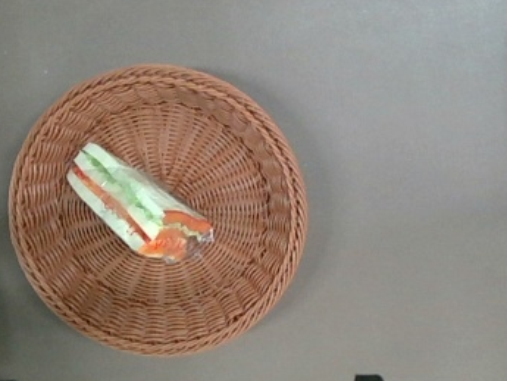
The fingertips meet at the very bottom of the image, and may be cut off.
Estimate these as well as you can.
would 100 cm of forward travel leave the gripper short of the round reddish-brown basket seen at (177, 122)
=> No.
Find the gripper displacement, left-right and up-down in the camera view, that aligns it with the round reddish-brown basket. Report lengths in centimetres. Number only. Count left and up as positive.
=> (7.7, 5.3)
